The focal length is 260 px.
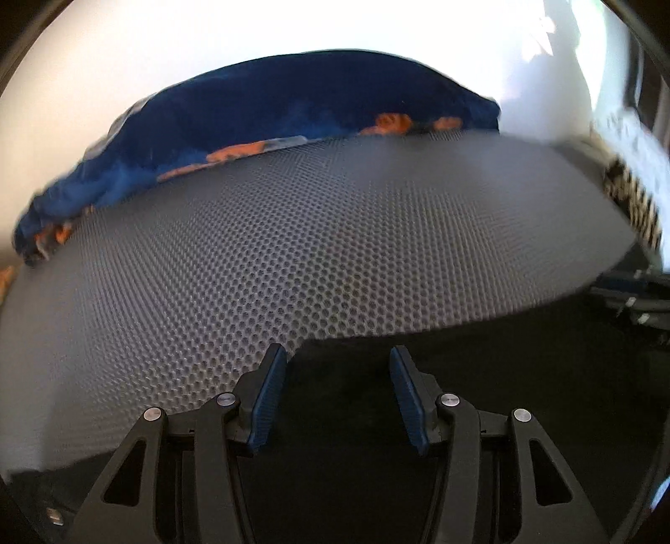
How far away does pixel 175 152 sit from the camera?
0.198 m

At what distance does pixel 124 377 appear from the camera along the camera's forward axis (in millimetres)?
81

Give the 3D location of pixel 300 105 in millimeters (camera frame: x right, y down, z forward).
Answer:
(-35, -179, 213)

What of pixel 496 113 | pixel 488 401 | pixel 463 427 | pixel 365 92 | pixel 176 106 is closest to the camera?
pixel 463 427

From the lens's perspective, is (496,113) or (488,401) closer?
(488,401)

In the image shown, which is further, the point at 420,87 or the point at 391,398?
the point at 420,87

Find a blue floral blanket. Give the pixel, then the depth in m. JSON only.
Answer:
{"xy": [272, 121], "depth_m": 0.216}

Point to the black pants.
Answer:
(530, 363)

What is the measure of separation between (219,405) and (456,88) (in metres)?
0.401

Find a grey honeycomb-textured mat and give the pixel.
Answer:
(292, 250)

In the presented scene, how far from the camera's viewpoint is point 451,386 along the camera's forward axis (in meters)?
0.087

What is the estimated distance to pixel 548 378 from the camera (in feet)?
0.268

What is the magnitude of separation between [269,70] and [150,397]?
0.271 m

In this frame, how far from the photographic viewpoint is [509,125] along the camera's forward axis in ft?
1.022

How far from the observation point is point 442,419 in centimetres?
6.6

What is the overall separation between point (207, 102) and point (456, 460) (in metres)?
0.292

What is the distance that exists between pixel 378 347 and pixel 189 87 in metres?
0.267

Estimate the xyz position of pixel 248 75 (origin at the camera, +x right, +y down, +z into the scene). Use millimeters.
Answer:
(-83, -197, 174)

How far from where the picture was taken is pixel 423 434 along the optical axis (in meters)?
0.061

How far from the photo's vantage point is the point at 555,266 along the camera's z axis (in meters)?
0.118
